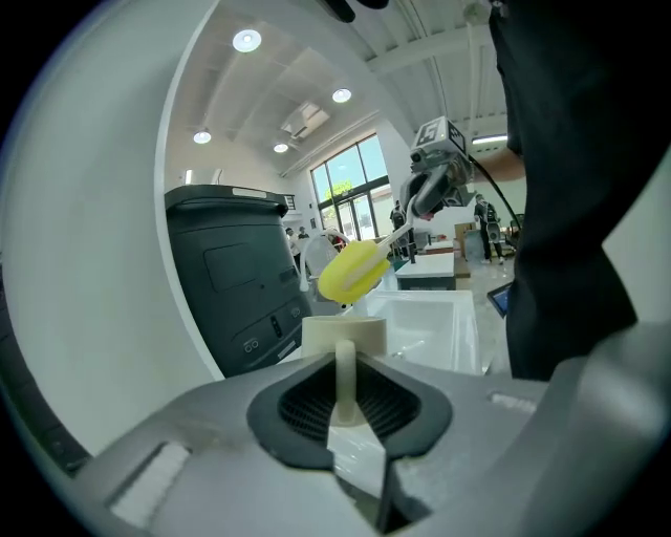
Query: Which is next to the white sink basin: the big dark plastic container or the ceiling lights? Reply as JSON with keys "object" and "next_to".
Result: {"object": "big dark plastic container", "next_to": "white sink basin"}
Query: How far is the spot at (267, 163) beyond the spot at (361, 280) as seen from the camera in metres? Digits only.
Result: 5.05
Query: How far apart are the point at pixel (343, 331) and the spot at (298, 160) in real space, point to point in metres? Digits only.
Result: 7.02
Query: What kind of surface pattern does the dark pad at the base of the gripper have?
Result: fine ridges or grid
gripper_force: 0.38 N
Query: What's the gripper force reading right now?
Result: The gripper force reads 0.38 N.
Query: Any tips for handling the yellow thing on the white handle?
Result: Grip it by the white handle and keep the hold gentle so the yellow head doesn't get squashed.
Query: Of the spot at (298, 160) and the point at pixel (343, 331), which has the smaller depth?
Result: point at pixel (343, 331)
